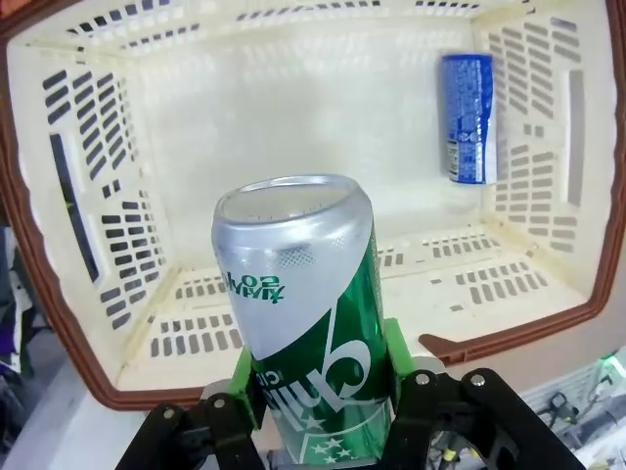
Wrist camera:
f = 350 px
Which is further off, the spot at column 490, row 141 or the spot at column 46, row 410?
spot at column 46, row 410
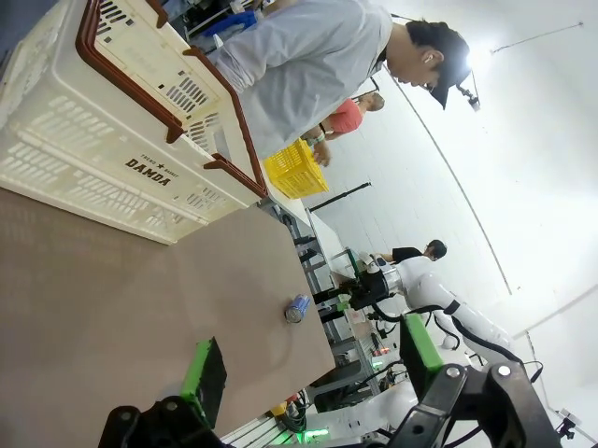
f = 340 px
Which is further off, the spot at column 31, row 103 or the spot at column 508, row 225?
spot at column 508, row 225
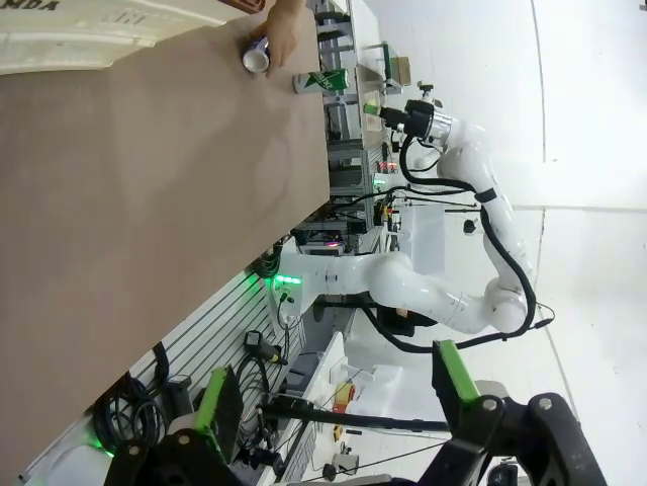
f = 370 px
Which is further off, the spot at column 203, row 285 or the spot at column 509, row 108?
spot at column 509, row 108
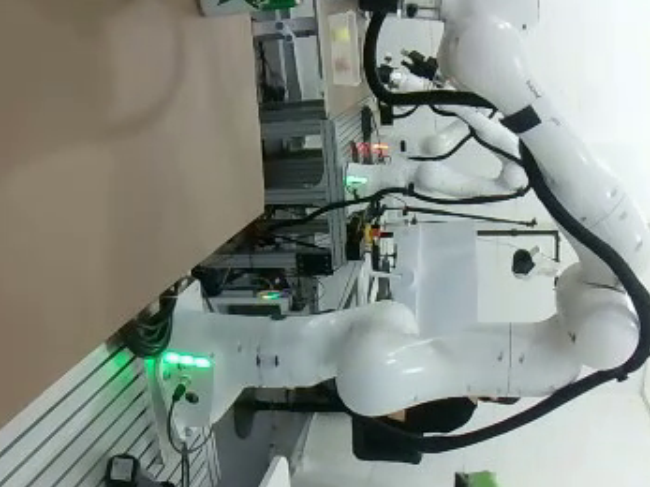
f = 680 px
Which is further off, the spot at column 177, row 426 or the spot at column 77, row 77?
spot at column 177, row 426
